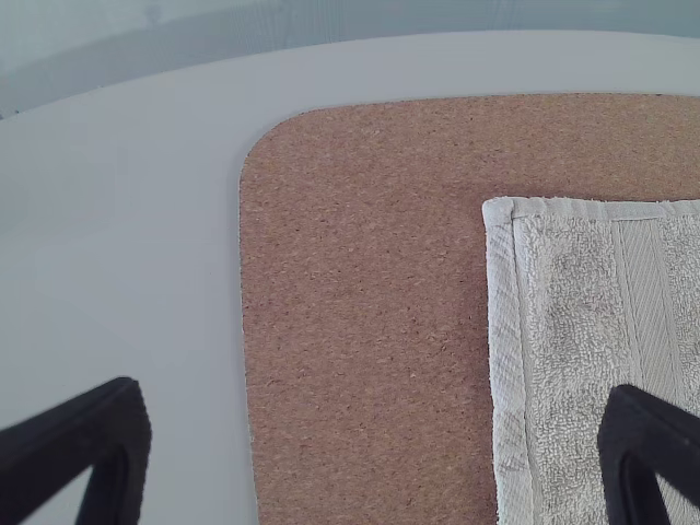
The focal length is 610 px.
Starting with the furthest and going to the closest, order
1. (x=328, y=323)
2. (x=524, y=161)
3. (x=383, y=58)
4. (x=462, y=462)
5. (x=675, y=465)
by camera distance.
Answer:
(x=383, y=58), (x=524, y=161), (x=328, y=323), (x=462, y=462), (x=675, y=465)

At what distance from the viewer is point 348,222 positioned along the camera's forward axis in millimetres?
256

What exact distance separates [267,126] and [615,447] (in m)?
0.232

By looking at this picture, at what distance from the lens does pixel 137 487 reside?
89 mm

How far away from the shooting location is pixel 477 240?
0.253 meters

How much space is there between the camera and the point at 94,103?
290 mm

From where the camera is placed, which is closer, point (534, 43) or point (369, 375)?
point (369, 375)

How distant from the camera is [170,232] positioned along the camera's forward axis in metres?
0.258

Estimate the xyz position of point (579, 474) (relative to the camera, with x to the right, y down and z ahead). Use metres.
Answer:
(0.080, 0.080, 0.215)

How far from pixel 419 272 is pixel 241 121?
4.53 inches

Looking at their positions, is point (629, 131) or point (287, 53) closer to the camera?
point (629, 131)

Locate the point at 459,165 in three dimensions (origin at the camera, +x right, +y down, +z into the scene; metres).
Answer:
(0.037, -0.048, 0.266)

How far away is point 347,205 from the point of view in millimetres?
259

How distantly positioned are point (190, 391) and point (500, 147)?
0.174m

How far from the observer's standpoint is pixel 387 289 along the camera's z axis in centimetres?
24.5

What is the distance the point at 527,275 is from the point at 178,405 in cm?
15.3

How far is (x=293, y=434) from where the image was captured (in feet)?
0.739

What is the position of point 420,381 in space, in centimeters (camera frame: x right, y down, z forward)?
(1.7, 4.2, 23.2)

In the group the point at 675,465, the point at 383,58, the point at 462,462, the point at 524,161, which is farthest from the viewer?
the point at 383,58

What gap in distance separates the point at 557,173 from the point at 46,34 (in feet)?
1.615

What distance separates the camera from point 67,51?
464 mm

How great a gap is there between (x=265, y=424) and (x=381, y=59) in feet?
0.611

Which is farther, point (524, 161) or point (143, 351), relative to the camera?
point (524, 161)
